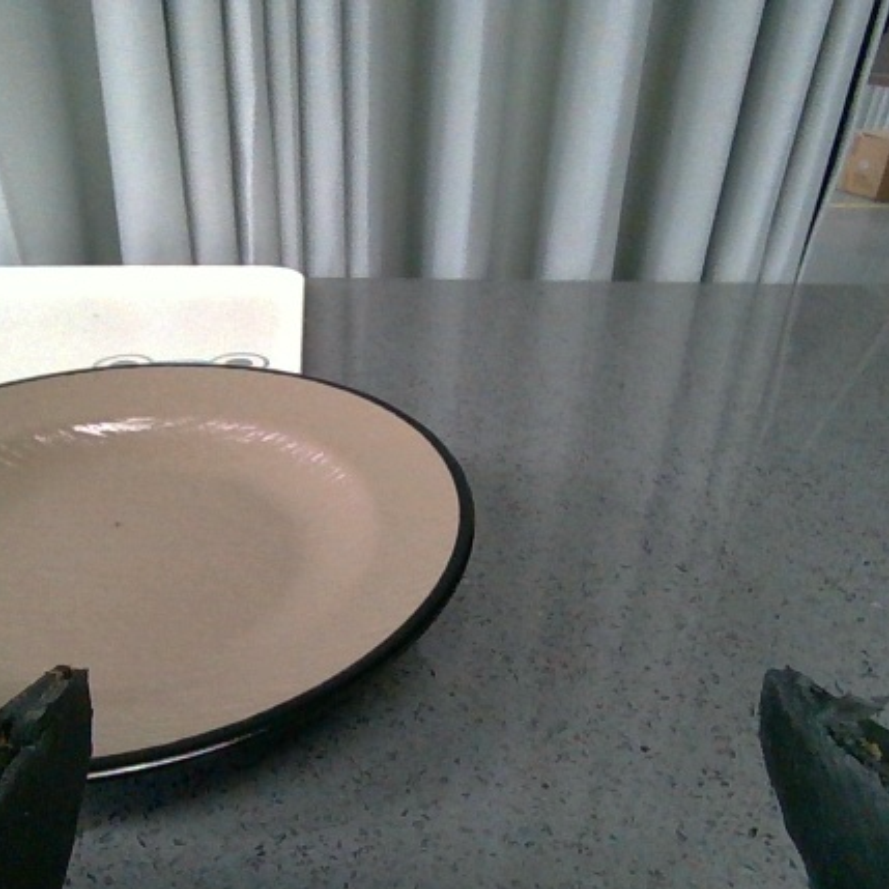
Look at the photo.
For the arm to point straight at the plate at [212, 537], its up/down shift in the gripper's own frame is 91mm down.
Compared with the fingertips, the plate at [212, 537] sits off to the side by 55mm to the left.
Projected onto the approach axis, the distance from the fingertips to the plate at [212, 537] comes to 180mm.
